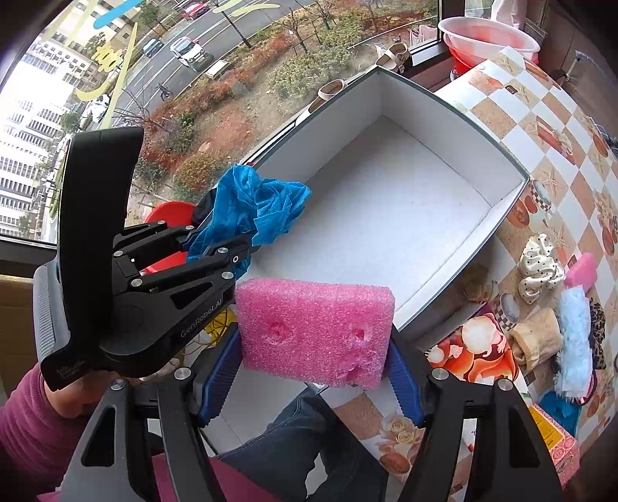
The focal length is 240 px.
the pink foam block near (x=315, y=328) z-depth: 9.7 centimetres
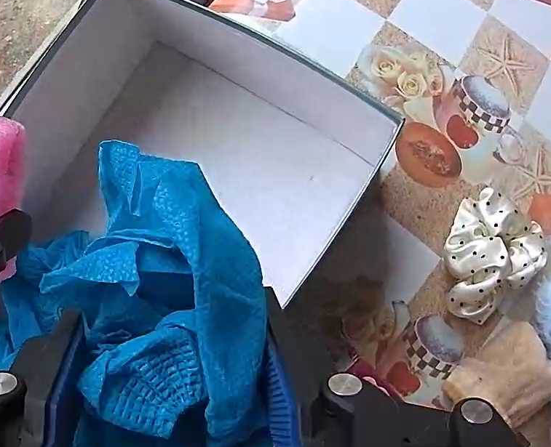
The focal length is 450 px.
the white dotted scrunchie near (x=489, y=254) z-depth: 24.9 centimetres
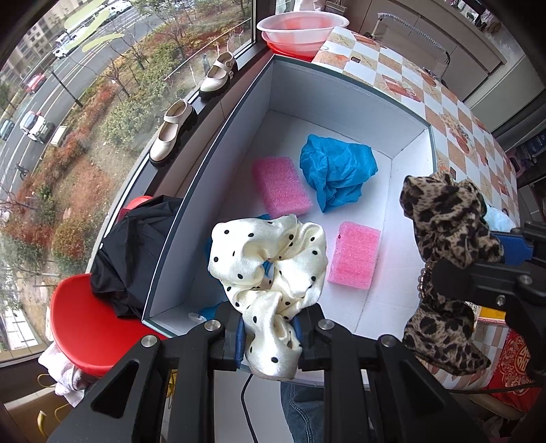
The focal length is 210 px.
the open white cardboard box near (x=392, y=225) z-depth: 22.3 centimetres
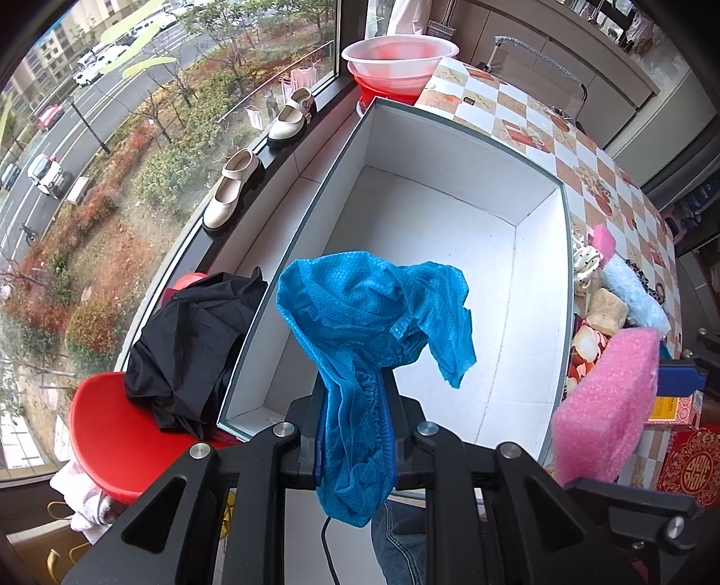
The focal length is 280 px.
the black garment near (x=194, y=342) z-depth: 38.5 centimetres
